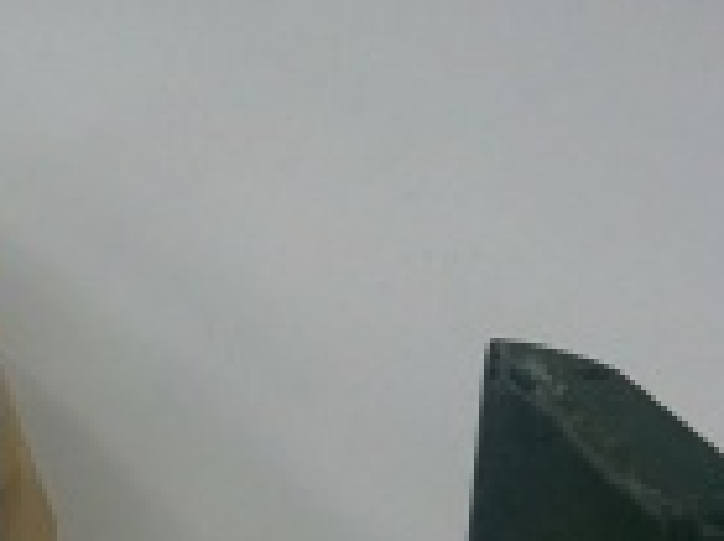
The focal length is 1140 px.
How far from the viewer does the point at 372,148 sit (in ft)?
1.084

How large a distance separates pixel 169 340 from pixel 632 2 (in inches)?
8.18

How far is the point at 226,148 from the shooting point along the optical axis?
326 mm

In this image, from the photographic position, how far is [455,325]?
278 millimetres

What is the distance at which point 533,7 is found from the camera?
1.279 feet

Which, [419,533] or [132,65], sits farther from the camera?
[132,65]

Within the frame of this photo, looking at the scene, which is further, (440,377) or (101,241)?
(101,241)

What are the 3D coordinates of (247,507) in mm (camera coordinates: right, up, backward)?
(-24, -49, -234)

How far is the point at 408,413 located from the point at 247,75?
0.143 meters

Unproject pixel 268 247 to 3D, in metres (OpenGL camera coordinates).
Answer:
(-0.025, 0.006, -0.295)

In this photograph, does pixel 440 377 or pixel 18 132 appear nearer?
pixel 440 377

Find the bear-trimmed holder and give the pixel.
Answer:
(2, 522)

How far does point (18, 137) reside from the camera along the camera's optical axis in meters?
0.327

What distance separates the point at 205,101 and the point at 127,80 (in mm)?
28

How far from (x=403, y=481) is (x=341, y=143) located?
0.121 m

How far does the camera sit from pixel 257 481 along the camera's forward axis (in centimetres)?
23.9

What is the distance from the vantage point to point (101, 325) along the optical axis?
271 millimetres

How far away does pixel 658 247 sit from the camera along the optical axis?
30.4cm
